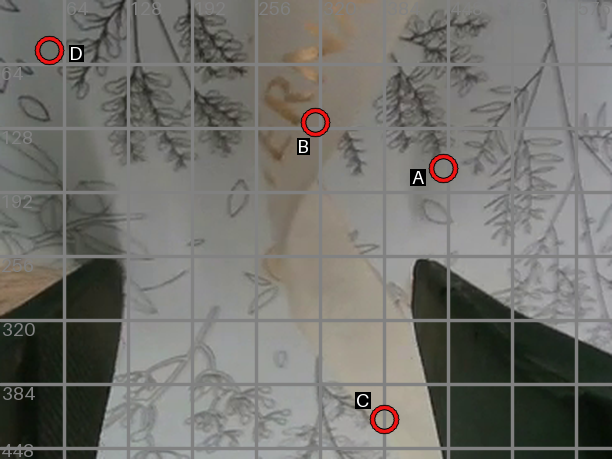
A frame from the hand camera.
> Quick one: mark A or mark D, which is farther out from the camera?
I think mark A.
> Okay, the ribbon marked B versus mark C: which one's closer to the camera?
the ribbon marked B
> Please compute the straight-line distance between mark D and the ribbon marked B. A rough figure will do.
About 6cm apart.
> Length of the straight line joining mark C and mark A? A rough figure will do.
They're about 10cm apart.
